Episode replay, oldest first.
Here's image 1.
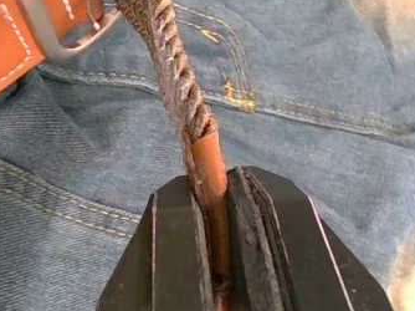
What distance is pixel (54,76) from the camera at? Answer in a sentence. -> The range from the camera to pixel (54,76) is 7.0in.
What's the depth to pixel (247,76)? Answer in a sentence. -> The distance between the lens and pixel (247,76) is 9.3in.
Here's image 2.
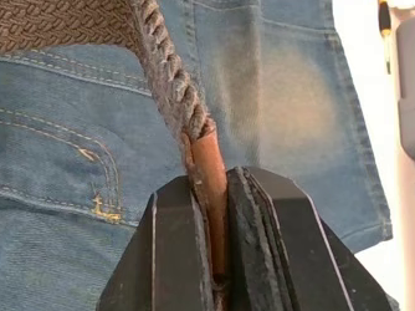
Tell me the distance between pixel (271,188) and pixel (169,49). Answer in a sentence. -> Pixel (169,49) lies at a distance from pixel (271,188) of about 1.4in.
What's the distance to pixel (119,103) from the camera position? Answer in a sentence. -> The distance between the lens and pixel (119,103) is 11.1in.
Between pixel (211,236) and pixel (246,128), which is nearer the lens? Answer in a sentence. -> Comparing pixel (246,128) with pixel (211,236), the nearer to the camera is pixel (211,236).
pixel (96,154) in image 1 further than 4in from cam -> yes
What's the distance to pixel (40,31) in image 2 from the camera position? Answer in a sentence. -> The camera is separated from pixel (40,31) in image 2 by 5.4in.
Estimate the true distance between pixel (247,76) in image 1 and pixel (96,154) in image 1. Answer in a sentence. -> The straight-line distance between pixel (247,76) in image 1 and pixel (96,154) in image 1 is 3.6in.
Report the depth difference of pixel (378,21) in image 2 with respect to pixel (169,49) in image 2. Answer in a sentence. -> The extra depth of pixel (378,21) in image 2 over pixel (169,49) in image 2 is 19.3in.
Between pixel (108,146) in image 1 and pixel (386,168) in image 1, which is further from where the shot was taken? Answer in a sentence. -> Between pixel (386,168) in image 1 and pixel (108,146) in image 1, the more distant from the lens is pixel (386,168) in image 1.
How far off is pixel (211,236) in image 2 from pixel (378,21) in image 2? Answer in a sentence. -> As the crow flies, pixel (378,21) in image 2 to pixel (211,236) in image 2 is 22.4in.
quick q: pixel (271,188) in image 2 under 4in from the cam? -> yes
